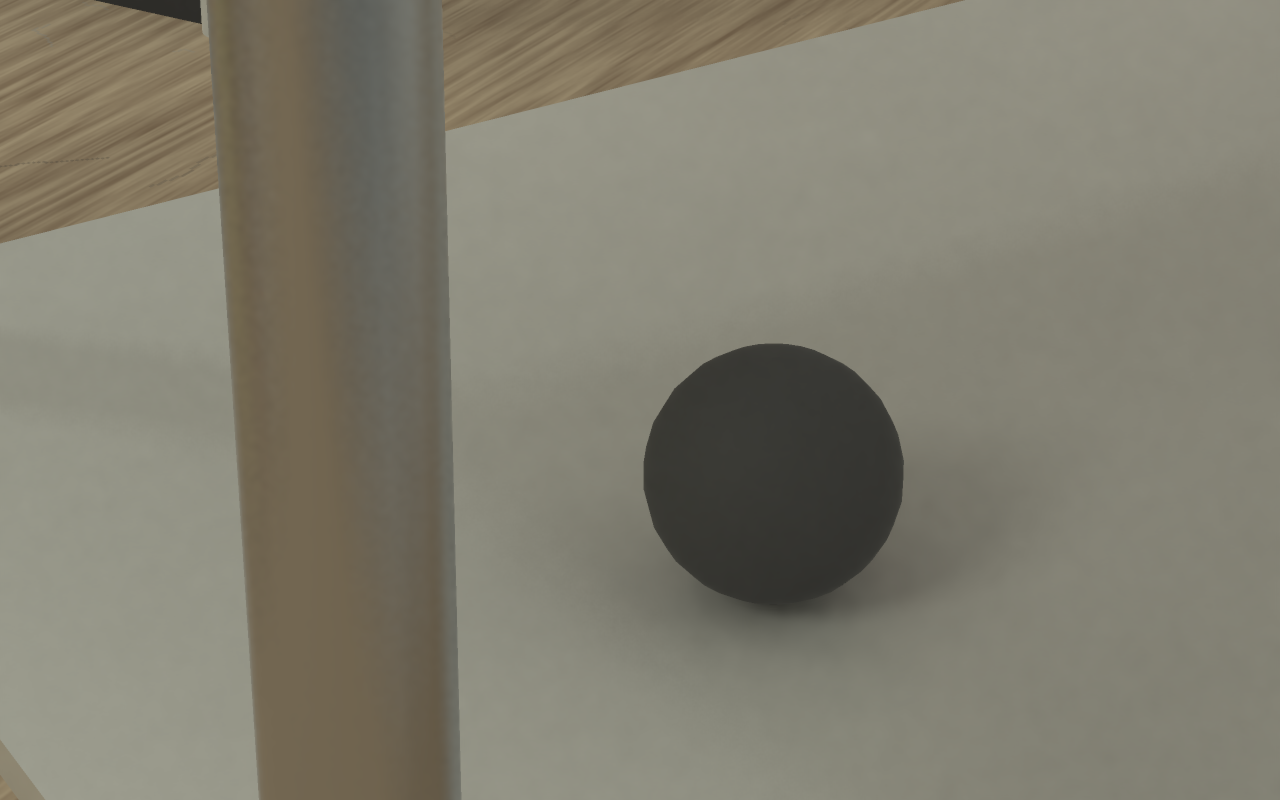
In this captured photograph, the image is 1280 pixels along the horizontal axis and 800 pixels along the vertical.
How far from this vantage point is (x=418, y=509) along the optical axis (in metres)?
0.30

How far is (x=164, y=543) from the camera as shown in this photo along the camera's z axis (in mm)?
490

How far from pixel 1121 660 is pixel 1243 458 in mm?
65

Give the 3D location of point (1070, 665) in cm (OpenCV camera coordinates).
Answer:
(6.5, 4.0, 46.3)

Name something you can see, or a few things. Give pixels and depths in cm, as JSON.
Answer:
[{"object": "ball", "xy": [773, 474], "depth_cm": 45.1}]

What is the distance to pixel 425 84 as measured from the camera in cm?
28.0

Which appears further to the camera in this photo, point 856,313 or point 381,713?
point 856,313

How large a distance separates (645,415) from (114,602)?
0.329 feet

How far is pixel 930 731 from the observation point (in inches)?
17.65

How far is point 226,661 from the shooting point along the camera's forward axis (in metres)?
0.46

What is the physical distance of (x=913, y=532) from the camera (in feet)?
1.62

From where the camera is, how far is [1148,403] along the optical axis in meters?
0.53

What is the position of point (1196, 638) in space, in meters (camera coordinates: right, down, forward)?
(0.085, 0.036, 0.469)

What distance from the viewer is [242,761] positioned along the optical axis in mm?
440

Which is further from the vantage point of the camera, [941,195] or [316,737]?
[941,195]

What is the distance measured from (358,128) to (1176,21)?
427mm

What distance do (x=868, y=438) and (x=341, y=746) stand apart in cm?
16.3

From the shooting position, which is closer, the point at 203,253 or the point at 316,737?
the point at 316,737
